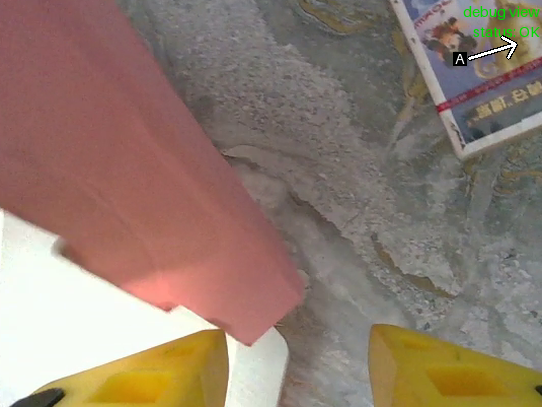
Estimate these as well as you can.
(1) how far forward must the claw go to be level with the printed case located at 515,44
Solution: About 6.4cm
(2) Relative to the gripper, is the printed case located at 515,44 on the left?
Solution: No
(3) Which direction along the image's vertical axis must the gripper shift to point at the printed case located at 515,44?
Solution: Up
